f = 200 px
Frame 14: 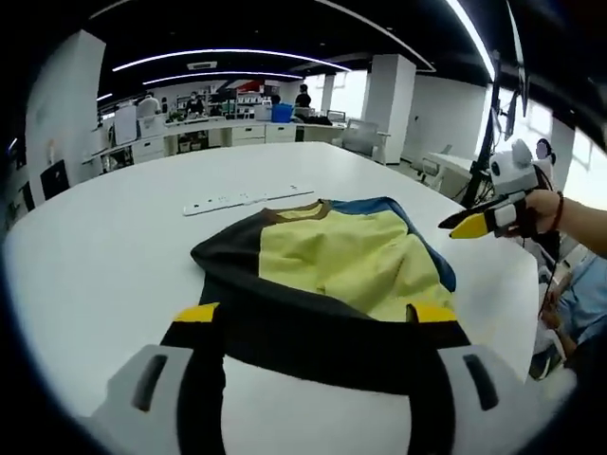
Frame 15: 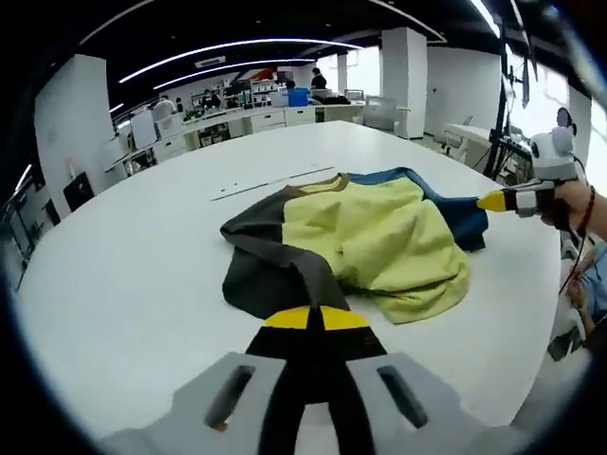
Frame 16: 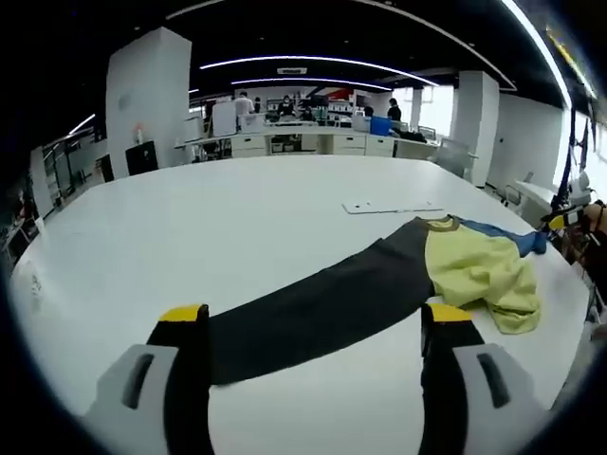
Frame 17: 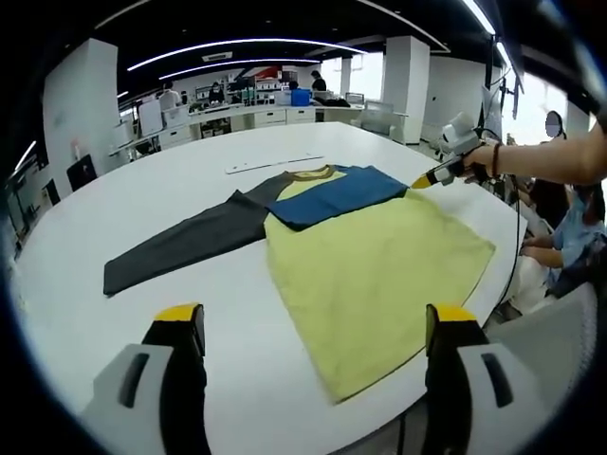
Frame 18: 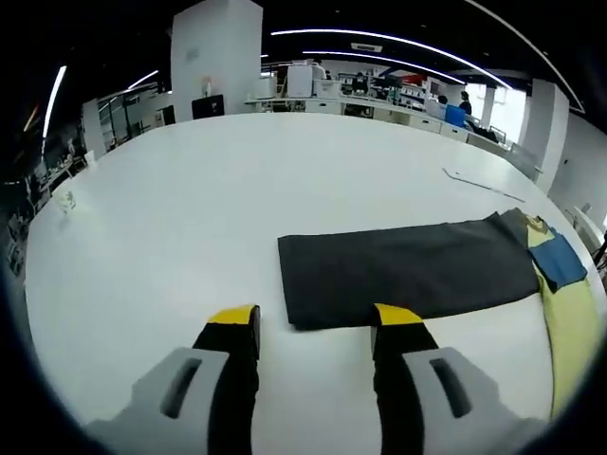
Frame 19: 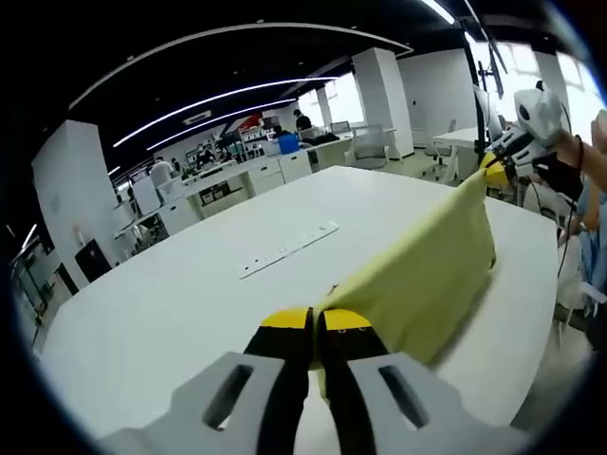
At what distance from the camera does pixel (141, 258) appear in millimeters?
about 696mm
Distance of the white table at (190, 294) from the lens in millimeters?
about 421mm
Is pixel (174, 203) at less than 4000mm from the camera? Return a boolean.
true
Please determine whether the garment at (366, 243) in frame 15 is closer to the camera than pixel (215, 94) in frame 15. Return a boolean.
true
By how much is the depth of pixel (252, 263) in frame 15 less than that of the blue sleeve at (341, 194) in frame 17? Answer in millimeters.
169mm
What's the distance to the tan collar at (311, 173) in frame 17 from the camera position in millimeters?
about 477mm
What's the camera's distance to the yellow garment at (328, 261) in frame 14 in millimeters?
about 235mm
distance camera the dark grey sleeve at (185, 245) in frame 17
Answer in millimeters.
about 266mm
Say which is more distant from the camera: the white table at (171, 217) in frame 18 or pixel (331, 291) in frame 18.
the white table at (171, 217) in frame 18
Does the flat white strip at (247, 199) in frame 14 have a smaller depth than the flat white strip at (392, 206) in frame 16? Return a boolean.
true
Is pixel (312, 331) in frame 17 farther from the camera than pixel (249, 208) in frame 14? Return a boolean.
false
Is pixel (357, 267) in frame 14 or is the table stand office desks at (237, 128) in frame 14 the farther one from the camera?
the table stand office desks at (237, 128) in frame 14
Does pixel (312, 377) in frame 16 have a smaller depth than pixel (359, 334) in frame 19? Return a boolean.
false
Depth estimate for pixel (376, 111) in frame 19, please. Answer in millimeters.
about 3760mm
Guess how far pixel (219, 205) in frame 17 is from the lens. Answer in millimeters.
about 361mm
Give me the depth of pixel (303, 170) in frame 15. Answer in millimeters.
about 461mm
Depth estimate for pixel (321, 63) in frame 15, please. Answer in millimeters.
about 5410mm
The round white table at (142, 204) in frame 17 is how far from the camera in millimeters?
about 369mm
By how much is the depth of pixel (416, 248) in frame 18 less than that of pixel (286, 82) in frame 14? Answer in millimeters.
5780mm
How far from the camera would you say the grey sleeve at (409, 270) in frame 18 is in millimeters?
about 158mm
